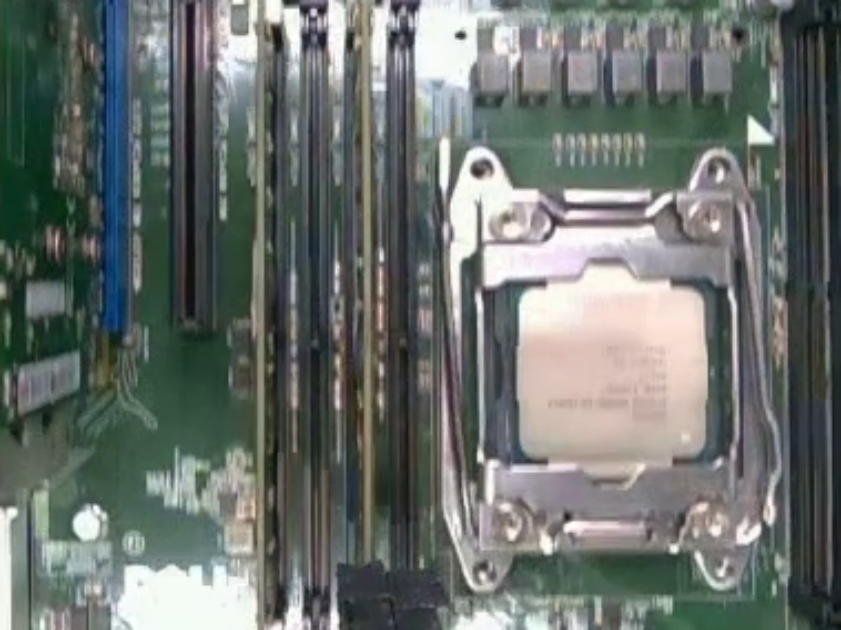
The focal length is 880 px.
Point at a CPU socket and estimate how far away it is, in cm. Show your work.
Location: (604, 356)
Opposite edges: (606, 192), (610, 554)
Apparent size = √((610 - 606)² + (554 - 192)²) = 362 px
Actual size ≈ 8.3 cm
Distance = focal length × actual size / apparent size = 880 × 8.3 / 362 = 20.2 cm
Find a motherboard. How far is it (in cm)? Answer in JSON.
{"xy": [391, 145], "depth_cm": 20.7}
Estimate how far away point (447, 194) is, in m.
0.21
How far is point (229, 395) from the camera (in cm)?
20.7
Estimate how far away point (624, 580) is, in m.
0.20
